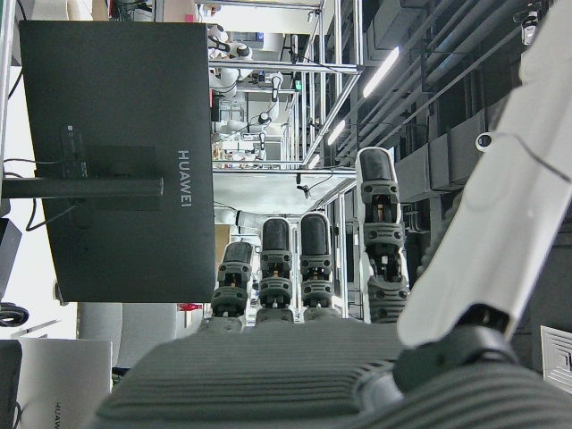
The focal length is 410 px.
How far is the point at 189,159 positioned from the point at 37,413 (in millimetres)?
581

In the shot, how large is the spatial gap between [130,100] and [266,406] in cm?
72.4

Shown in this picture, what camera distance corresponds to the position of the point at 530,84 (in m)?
0.10

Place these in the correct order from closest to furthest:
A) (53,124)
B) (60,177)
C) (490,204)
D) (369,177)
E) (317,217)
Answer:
(490,204) → (369,177) → (317,217) → (60,177) → (53,124)

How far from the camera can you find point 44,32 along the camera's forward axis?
69.3 cm

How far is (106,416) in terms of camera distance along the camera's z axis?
95 mm

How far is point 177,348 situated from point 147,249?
734 mm

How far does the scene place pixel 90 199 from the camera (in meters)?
0.77

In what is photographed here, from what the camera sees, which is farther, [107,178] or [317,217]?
[107,178]

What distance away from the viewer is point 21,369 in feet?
2.66

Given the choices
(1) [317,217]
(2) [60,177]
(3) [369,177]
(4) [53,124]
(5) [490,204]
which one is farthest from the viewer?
(4) [53,124]

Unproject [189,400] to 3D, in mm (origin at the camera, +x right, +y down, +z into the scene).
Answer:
(-23, 43, 98)

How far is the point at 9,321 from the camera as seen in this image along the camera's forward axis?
0.78 meters

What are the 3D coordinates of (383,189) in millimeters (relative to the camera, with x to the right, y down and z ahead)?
(46, -13, 196)

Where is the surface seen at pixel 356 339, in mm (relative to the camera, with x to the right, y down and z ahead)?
(20, 36, 123)

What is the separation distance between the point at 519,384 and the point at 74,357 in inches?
35.49

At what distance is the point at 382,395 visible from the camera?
99mm

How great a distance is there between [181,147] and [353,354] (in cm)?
68.8

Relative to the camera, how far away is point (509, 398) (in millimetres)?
76

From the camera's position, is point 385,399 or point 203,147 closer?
point 385,399

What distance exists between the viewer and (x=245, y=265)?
8.61 inches

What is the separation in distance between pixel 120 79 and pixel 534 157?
744 millimetres

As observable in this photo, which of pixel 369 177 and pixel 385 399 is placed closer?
pixel 385 399
